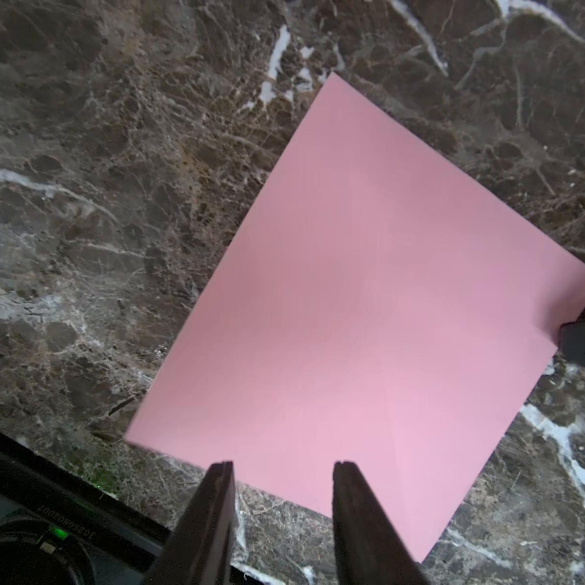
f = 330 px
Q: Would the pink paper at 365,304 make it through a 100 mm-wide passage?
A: No
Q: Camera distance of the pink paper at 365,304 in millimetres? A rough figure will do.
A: Roughly 188 mm
